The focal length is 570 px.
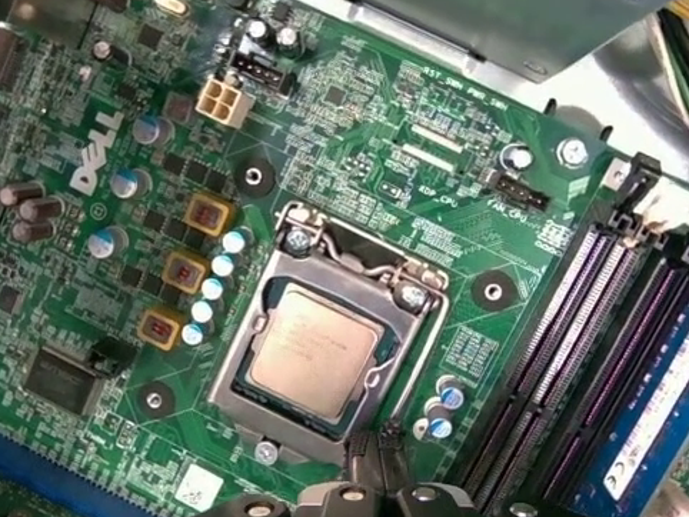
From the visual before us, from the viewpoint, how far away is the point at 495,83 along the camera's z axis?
0.160 m

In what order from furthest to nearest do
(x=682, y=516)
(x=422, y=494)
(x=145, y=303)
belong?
(x=145, y=303), (x=682, y=516), (x=422, y=494)

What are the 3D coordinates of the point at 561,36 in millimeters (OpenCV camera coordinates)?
(46, -47, 117)

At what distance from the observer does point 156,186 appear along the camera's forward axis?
0.544 feet

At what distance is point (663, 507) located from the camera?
5.86 inches

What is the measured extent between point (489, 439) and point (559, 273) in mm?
51

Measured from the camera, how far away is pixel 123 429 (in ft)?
0.581

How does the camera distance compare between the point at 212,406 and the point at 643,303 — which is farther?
the point at 212,406

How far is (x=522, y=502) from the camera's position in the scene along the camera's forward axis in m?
0.102

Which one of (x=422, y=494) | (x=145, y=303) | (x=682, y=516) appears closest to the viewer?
(x=422, y=494)

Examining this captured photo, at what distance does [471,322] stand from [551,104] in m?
0.068

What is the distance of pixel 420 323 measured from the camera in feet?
0.533

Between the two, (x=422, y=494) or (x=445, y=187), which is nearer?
(x=422, y=494)

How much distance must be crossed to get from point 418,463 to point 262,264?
0.245 ft

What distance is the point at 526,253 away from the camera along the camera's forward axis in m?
0.159

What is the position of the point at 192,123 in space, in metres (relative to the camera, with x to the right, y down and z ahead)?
(-0.044, -0.039, 0.161)

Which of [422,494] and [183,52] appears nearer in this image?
[422,494]

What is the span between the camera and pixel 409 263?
161 millimetres

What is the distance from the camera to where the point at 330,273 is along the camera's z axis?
0.159 meters

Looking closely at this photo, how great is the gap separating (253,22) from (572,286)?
4.35 inches

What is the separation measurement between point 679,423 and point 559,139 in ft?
0.250

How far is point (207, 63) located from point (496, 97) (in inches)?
3.21

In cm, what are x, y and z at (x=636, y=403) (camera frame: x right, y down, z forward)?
(7.7, 3.8, 15.0)
